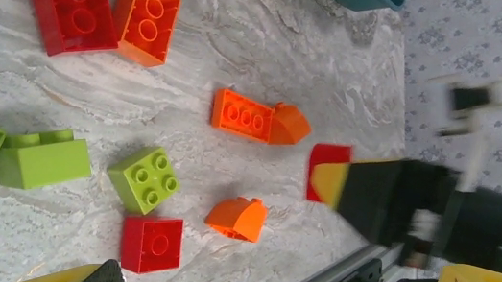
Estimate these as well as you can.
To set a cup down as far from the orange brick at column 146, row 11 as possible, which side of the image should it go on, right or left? right
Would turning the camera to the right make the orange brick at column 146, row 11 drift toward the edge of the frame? yes
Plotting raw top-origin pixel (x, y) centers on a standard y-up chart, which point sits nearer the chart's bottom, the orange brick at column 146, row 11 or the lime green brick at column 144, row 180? the orange brick
